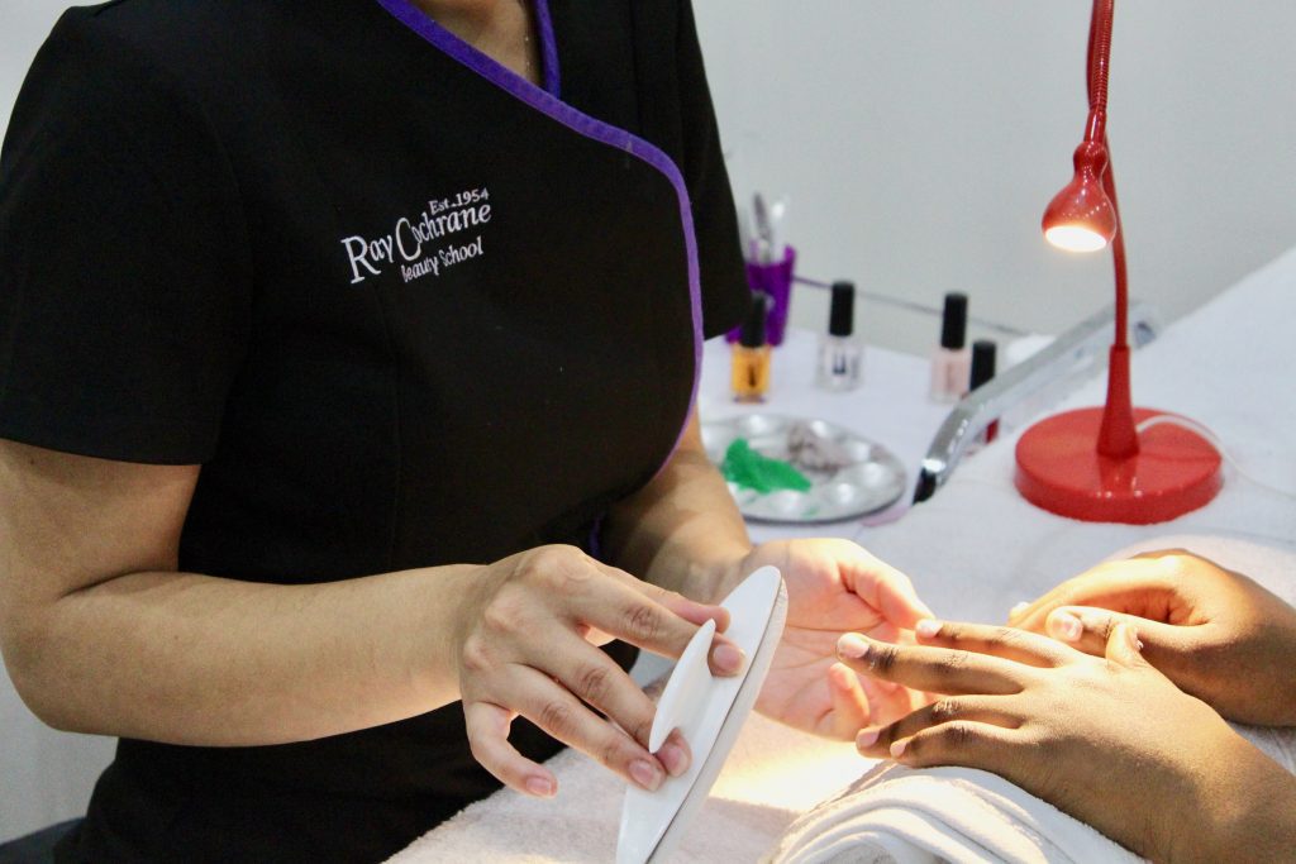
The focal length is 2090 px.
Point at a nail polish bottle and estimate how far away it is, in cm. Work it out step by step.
Position in the image: (952, 352)
Edge pixels: (948, 400), (958, 291)
Apparent size = √((958 − 948)² + (400 − 291)²) = 109 px
Real size ≈ 7.3 cm
Depth = focal length × real size / apparent size = 2090 × 7.3 / 109 = 140.0 cm
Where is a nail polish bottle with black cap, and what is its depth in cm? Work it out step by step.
Position in the image: (752, 353)
Edge pixels: (748, 400), (758, 291)
Apparent size = √((758 − 748)² + (400 − 291)²) = 109 px
Real size ≈ 7.4 cm
Depth = focal length × real size / apparent size = 2090 × 7.4 / 109 = 141.9 cm
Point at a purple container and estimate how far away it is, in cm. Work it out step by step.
Position in the image: (775, 290)
Edge pixels: (766, 339), (785, 247)
Apparent size = √((785 − 766)² + (339 − 247)²) = 94 px
Real size ≈ 6.6 cm
Depth = focal length × real size / apparent size = 2090 × 6.6 / 94 = 146.7 cm
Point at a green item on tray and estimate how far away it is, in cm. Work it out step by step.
Position in the image: (760, 471)
Edge pixels: (724, 457), (809, 487)
Apparent size = √((809 − 724)² + (487 − 457)²) = 90 px
Real size ≈ 5.6 cm
Depth = focal length × real size / apparent size = 2090 × 5.6 / 90 = 130.0 cm
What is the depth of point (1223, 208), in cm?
139.3
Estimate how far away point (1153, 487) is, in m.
1.072
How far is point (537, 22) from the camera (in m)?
0.957
